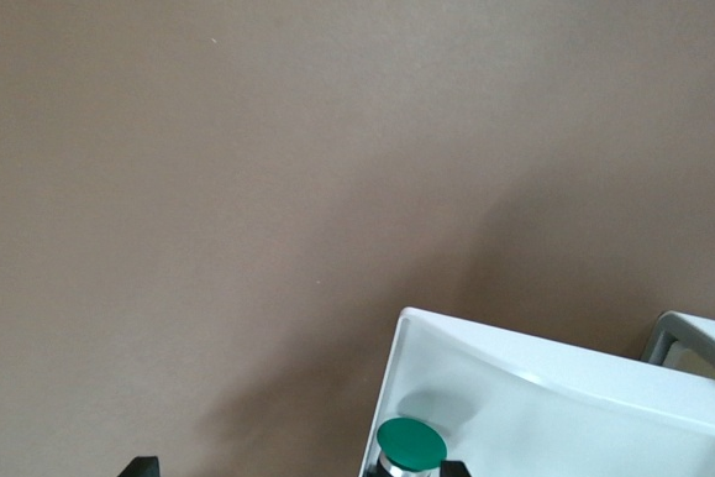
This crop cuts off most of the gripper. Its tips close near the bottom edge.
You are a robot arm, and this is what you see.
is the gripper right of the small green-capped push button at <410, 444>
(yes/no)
no
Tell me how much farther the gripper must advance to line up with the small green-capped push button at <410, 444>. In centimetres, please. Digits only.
9.0
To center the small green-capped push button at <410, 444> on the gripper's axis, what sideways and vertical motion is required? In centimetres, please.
right: 5.2; down: 3.0
